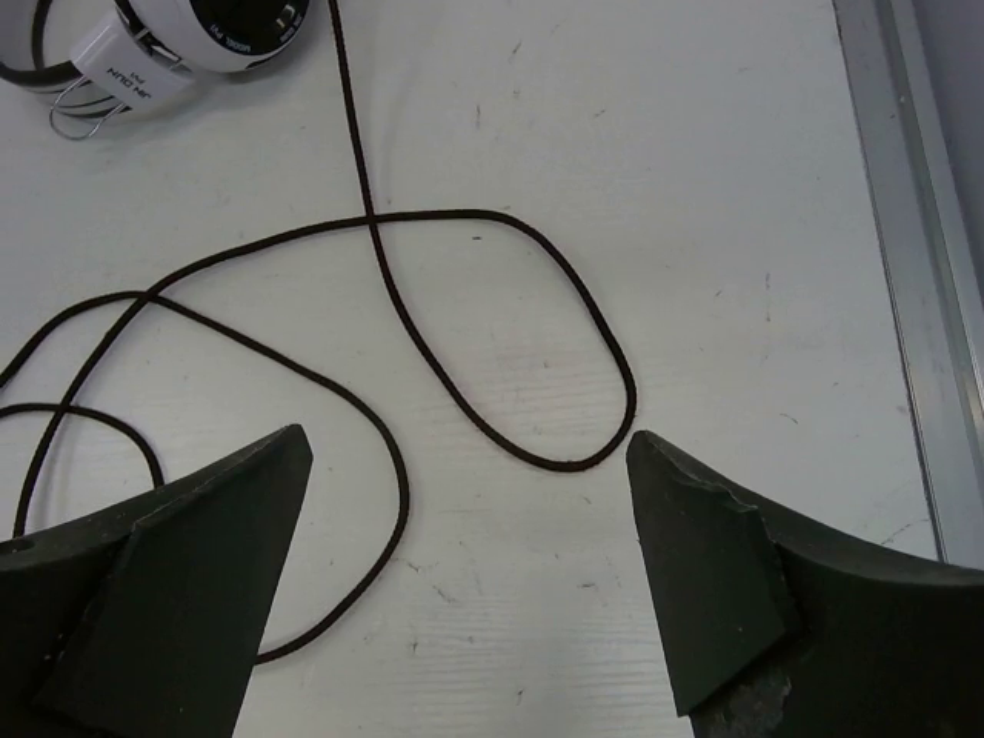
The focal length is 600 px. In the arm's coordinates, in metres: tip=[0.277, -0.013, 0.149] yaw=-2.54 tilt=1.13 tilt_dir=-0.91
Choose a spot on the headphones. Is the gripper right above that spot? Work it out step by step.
Headphones: at (148, 46)
Where the gripper would land: (513, 481)
Error right in the picture ≈ -0.175 m
Error up in the picture ≈ 0.206 m
Picture right, in the arm's axes = (cos(yaw), sin(yaw)) = (cos(-2.54), sin(-2.54)) = (-0.824, -0.566)
Picture up, in the arm's axes = (-sin(yaw), cos(yaw)) = (0.566, -0.824)
Move = error right * picture right + error up * picture up = -0.175 * (-0.824, -0.566) + 0.206 * (0.566, -0.824) = (0.261, -0.071) m
New position = tip + move = (0.277, -0.013) + (0.261, -0.071) = (0.538, -0.084) m
Distance to move = sqrt(0.261^2 + (-0.071)^2) = 0.270 m
Lined up (within 0.02 m)? 0.270 >= 0.02, so no
